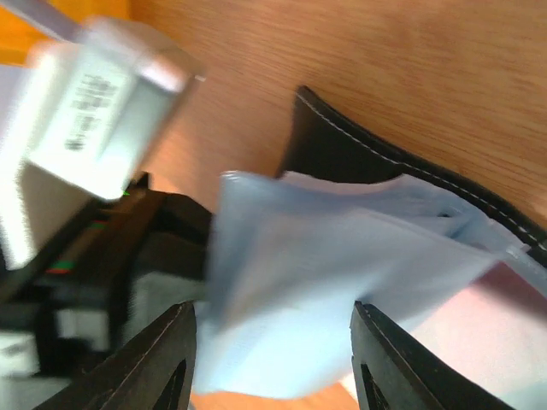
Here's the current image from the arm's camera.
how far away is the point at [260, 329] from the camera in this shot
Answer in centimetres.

roughly 10.7 centimetres

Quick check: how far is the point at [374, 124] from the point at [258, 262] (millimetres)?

roughly 59 millimetres

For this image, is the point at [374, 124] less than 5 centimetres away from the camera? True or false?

false

